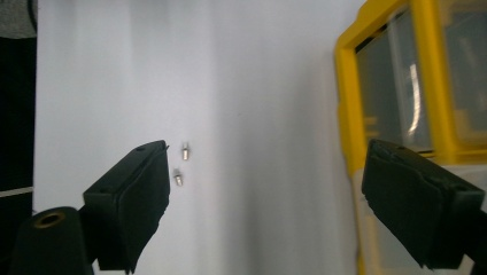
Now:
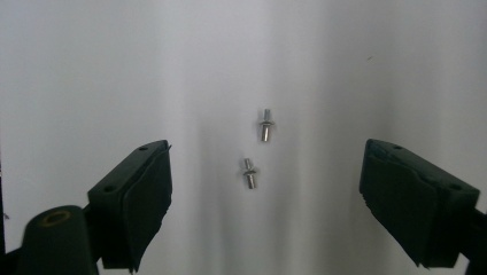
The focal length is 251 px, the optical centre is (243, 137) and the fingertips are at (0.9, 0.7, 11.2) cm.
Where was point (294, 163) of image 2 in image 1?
[203, 171]
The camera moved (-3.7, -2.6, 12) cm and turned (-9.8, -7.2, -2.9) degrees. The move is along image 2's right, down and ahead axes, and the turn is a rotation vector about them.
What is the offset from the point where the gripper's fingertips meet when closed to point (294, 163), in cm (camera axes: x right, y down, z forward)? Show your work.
In image 1: (203, 171)
Lens distortion: small
Corrected for the turn = (203, 171) rotated by (9.8, 7.2, 2.9) degrees = (235, 126)
Parallax in x = 235 - 294 = -59 px
Pixels from centre = 235 - 243 = -8 px
Depth = (focal length * move right - pixels from centre * move ahead) / parallax = (251 * (-3.7) - (-8) * 12) / (-59) = (-928.7 - (-96)) / (-59) = -832.7 / (-59) = 14.1 cm
Right of the camera = (x - centre x) * depth / focal length = (294 - 243) * 14.1 / 251 = 2.9 cm
Down from the camera = (y - centre y) * depth / focal length = (163 - 137) * 14.1 / 251 = 1.5 cm
Offset = (right, down, depth) - fingertips = (2.9, 1.5, 14.1) - (0.9, 0.7, 11.2) = (2.0, 0.8, 2.9) cm
If I closed now, would that point be between the fingertips? no
